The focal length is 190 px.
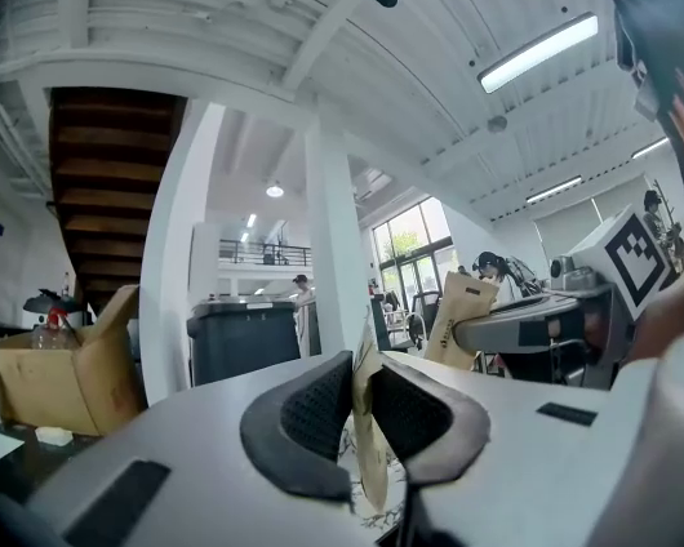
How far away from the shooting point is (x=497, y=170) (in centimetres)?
234.4

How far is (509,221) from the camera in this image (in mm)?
4132

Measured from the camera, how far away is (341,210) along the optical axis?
3.515 feet

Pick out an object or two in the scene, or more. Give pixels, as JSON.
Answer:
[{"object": "paper toothbrush packet", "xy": [369, 434]}]

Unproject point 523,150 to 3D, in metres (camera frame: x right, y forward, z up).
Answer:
(2.637, 1.806, 1.757)

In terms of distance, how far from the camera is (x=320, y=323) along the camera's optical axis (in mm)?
1086

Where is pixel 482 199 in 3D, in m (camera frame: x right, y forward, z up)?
(2.866, 3.227, 1.486)

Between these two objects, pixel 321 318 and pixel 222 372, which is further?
pixel 321 318

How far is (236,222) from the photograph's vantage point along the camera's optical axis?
20.674 feet

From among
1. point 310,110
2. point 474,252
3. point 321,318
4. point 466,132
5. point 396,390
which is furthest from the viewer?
point 474,252

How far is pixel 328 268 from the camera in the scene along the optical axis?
100.7cm

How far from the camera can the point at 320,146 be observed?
1117mm

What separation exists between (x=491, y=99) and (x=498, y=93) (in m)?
0.10

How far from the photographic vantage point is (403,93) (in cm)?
123.3

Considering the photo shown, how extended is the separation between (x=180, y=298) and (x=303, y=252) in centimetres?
619.9

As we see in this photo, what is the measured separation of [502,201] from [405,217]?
3.32m

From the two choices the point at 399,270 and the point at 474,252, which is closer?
the point at 474,252

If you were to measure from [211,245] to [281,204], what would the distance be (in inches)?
208.96
